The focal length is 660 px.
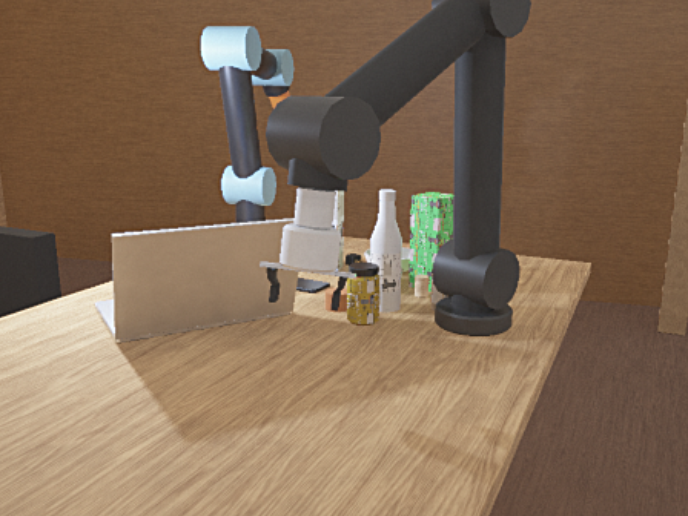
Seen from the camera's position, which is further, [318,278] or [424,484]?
[318,278]

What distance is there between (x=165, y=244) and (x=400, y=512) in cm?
59.1

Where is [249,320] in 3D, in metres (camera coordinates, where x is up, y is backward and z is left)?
(-0.114, -1.220, 0.172)

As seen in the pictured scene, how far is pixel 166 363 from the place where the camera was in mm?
1036

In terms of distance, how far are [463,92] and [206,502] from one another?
73.2 cm

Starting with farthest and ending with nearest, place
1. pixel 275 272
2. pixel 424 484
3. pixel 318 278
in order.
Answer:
1. pixel 318 278
2. pixel 275 272
3. pixel 424 484

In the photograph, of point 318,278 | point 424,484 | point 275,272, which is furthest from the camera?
point 318,278

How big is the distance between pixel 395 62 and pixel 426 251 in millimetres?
541

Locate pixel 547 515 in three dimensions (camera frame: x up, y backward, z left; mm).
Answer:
(-778, -1964, -615)

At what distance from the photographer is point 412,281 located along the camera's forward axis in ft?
4.699

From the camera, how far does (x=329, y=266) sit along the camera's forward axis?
2.963ft

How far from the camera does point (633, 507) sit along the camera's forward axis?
1.995 metres

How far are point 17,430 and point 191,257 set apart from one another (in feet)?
1.215

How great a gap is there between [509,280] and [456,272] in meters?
0.095

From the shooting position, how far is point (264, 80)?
5.982ft

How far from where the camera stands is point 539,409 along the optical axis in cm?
263.4

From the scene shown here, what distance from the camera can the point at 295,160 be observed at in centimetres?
88.5

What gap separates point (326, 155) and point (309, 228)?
108mm

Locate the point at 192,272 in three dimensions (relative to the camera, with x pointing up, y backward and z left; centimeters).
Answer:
(-2.4, -111.1, 25.0)

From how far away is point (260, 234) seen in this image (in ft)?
3.715

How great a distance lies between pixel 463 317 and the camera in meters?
1.144

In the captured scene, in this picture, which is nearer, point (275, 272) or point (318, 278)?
point (275, 272)
